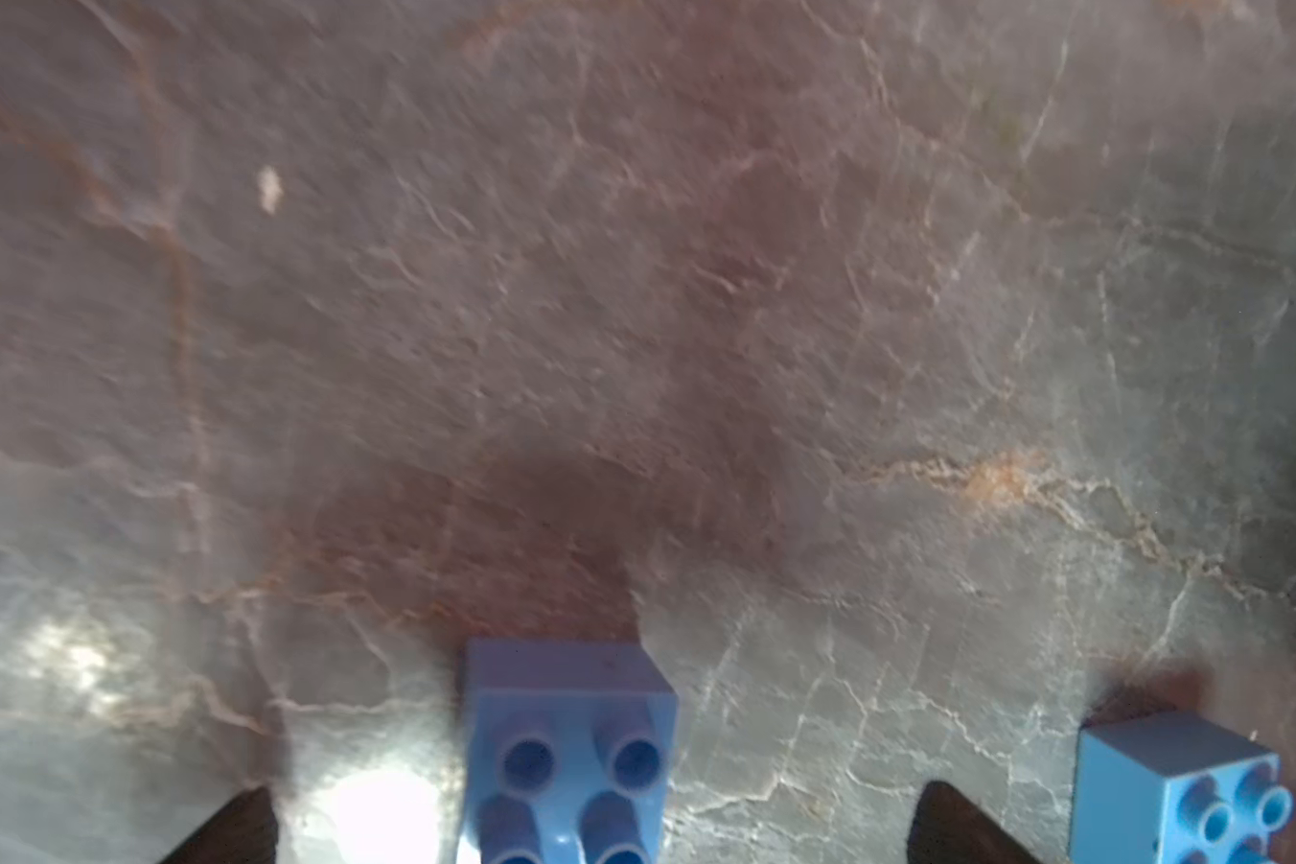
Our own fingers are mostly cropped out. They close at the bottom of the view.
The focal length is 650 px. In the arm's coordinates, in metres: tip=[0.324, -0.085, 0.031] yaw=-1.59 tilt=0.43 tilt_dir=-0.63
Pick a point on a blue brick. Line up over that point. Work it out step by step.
Blue brick: pixel (571, 708)
Where the gripper would land: (582, 813)
Offset right in the image ≈ -0.001 m
Offset up in the image ≈ 0.016 m
Image right, in the arm's axes = (cos(yaw), sin(yaw)) = (cos(-1.59), sin(-1.59)) = (-0.019, -1.000)
Image up, in the arm's axes = (-sin(yaw), cos(yaw)) = (1.000, -0.019)
Move = offset right · image right + offset up · image up = -0.001 · (-0.019, -1.000) + 0.016 · (1.000, -0.019) = (0.016, 0.001) m
Target = tip + move = (0.324, -0.085) + (0.016, 0.001) = (0.340, -0.084) m
Length of the move = √(0.016² + 0.001²) = 0.016 m
Lined up before moving (within 0.02 m)? 0.016 < 0.02, so yes
